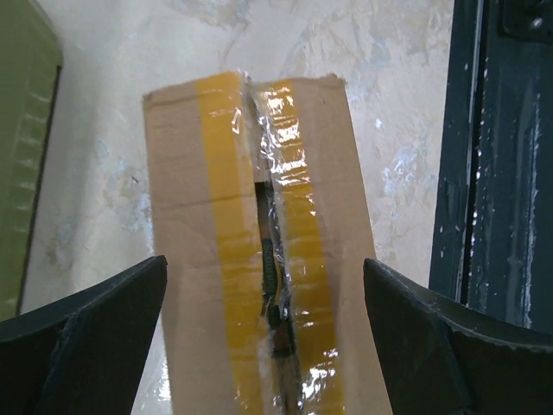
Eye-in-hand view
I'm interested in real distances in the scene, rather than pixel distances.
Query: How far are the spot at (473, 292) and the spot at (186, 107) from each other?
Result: 320 millimetres.
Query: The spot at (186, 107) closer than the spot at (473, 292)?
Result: Yes.
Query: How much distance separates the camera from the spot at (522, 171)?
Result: 354 millimetres.
